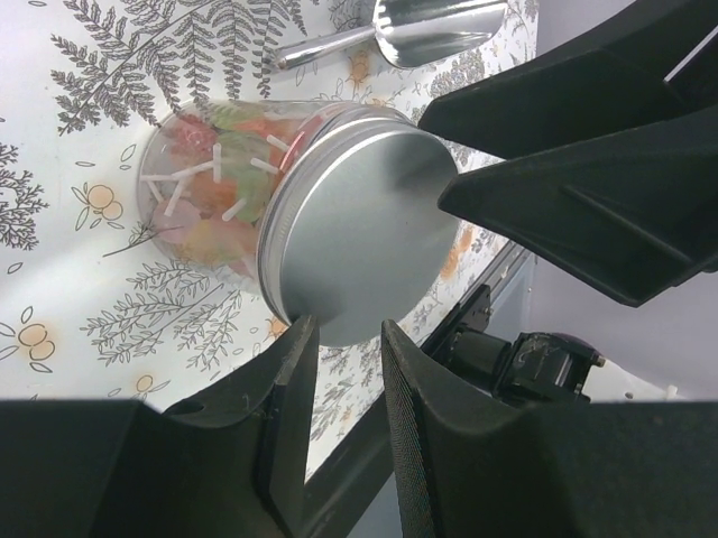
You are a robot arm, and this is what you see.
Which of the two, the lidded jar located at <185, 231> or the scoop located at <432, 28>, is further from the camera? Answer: the scoop
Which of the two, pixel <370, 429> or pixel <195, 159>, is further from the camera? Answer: pixel <370, 429>
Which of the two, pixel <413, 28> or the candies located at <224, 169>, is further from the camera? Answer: pixel <413, 28>
